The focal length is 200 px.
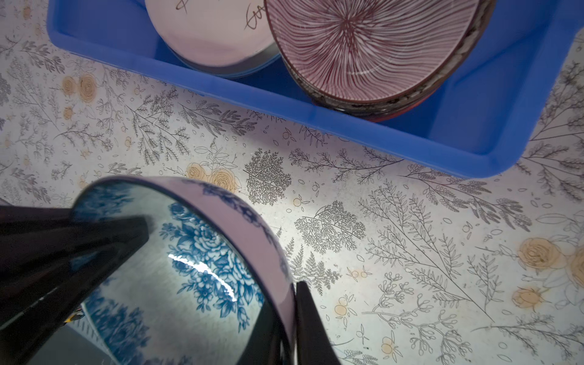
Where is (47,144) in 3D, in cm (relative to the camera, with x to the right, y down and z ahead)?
(-40.1, -5.3, 34.0)

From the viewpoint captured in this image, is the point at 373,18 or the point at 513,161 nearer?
the point at 513,161

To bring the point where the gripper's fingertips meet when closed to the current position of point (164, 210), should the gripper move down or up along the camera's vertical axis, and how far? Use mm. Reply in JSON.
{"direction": "up", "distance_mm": 34}

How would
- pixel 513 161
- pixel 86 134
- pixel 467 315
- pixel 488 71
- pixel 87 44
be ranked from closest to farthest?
1. pixel 513 161
2. pixel 488 71
3. pixel 87 44
4. pixel 467 315
5. pixel 86 134

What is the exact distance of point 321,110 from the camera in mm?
125

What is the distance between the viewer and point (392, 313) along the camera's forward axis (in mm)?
215

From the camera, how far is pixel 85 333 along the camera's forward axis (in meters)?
0.34

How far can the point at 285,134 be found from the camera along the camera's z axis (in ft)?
0.77

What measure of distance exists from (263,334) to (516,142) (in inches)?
5.57

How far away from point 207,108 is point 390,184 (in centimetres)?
22.9

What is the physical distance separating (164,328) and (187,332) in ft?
0.04

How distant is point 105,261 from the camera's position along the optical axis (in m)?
0.10

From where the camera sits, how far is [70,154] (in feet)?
1.07

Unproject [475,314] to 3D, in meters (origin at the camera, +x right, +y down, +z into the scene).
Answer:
(0.179, 0.123, 0.196)

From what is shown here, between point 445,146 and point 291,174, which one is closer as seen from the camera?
point 445,146

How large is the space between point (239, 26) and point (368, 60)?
0.455 ft

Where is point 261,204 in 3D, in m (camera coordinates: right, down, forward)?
(-0.033, 0.030, 0.247)

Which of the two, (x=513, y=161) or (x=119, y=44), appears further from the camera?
(x=119, y=44)

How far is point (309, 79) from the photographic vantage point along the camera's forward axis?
12.3 centimetres

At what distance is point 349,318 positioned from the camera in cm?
22.7

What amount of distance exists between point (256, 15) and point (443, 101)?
18.9 centimetres

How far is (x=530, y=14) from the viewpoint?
109 mm

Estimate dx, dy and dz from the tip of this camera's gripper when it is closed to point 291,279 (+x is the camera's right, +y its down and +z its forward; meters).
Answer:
(0.002, -0.011, -0.010)

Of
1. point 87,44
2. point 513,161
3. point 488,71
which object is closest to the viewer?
point 513,161

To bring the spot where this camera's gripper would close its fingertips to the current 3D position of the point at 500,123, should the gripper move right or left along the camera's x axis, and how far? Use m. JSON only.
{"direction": "right", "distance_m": 0.110}

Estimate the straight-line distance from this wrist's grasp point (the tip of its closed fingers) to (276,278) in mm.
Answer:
28

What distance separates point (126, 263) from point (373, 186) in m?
0.21
